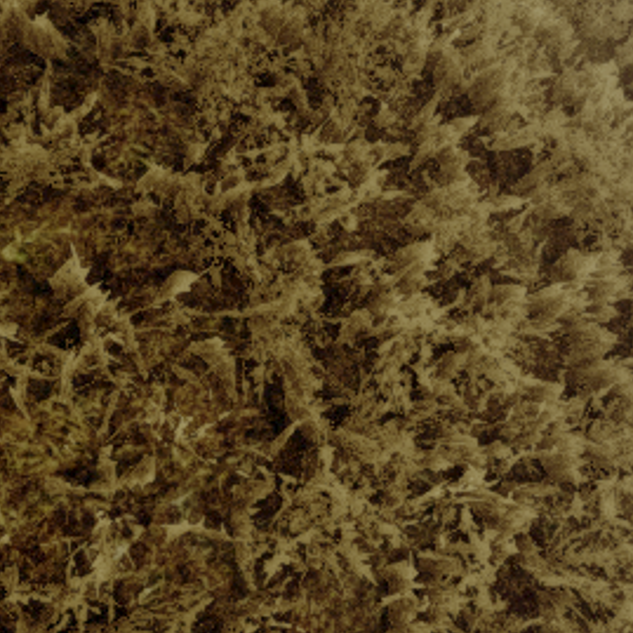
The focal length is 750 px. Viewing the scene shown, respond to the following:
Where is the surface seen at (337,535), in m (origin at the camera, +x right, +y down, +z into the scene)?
(0.12, 0.89, 3.40)

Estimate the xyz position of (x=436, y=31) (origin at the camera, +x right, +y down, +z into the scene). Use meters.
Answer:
(0.68, -1.62, 4.03)

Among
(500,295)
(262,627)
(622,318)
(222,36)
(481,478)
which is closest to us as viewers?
(222,36)

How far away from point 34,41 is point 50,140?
486mm

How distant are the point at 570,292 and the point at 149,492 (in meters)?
2.04

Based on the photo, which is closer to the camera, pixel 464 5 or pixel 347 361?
pixel 347 361

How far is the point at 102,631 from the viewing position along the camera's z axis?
307cm

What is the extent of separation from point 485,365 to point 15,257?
200 centimetres

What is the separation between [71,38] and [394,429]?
2.19 m

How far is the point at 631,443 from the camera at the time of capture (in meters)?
3.54

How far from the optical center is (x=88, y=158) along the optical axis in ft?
10.1

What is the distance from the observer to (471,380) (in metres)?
3.49

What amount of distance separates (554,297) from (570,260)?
27cm

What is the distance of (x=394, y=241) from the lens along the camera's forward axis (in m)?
3.72

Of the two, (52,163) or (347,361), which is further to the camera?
(347,361)

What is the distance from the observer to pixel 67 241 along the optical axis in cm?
323

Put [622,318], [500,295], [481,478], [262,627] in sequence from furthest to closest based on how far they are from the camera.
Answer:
[622,318] > [500,295] > [481,478] > [262,627]

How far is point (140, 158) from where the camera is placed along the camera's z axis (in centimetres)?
337

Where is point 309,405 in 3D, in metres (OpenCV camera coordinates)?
(-0.01, 0.34, 3.18)

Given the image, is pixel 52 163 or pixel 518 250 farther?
pixel 518 250

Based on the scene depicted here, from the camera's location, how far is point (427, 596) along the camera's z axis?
3.20 metres

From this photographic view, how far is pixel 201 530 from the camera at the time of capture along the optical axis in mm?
3065

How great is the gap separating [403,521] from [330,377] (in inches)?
27.7
